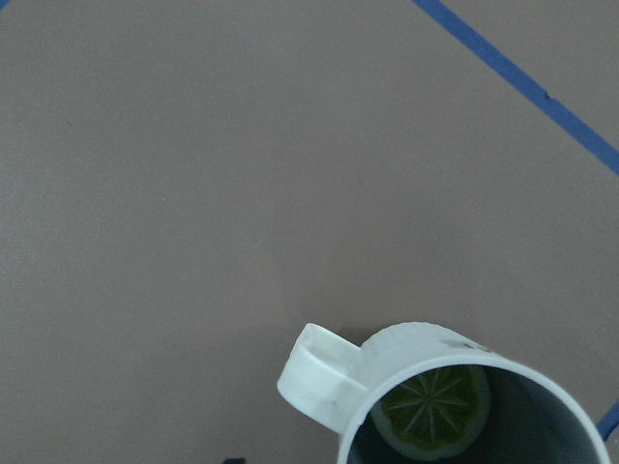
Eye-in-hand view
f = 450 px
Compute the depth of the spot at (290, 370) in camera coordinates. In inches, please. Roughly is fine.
Roughly 7 in from the viewpoint.

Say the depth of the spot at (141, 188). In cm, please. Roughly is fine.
It's 25 cm away.

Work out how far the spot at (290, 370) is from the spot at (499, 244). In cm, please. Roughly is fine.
Roughly 13 cm.

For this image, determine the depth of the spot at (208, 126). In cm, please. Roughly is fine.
The spot at (208, 126) sits about 25 cm away.

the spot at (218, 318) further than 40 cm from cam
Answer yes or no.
no

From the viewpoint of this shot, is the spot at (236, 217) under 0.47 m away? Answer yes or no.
yes

